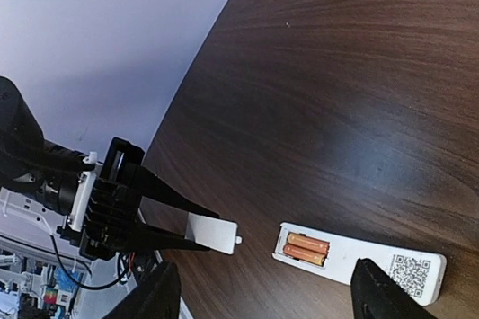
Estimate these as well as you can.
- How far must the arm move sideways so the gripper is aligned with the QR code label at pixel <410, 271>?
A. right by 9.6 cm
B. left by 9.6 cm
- A. right by 9.6 cm
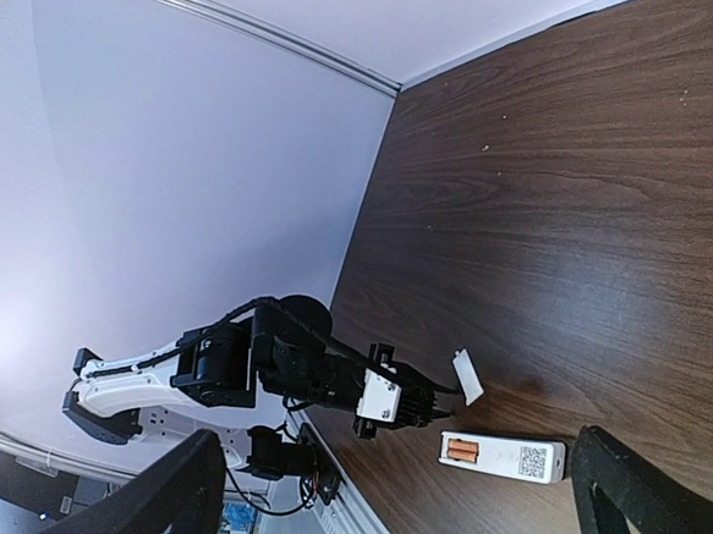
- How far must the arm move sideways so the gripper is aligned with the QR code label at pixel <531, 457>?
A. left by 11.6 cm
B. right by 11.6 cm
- B. right by 11.6 cm
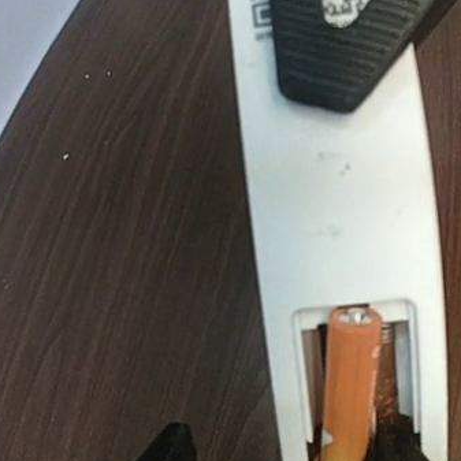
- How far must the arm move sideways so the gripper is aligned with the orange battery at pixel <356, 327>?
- right by 1.3 cm
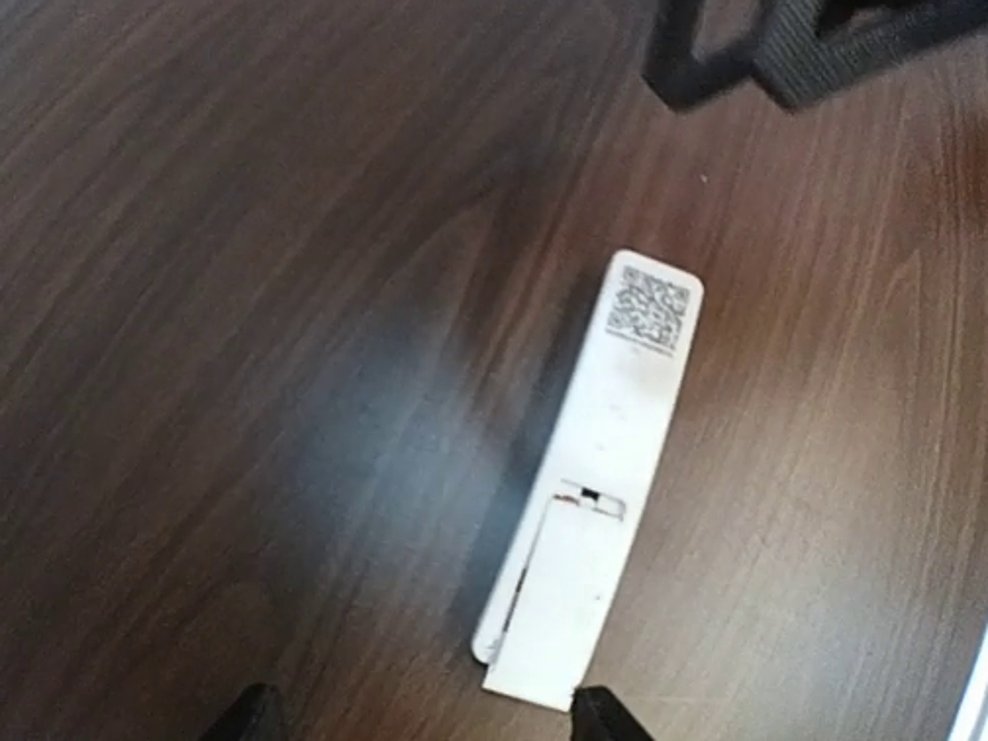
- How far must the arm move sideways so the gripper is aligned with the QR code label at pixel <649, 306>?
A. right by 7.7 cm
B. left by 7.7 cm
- A. right by 7.7 cm
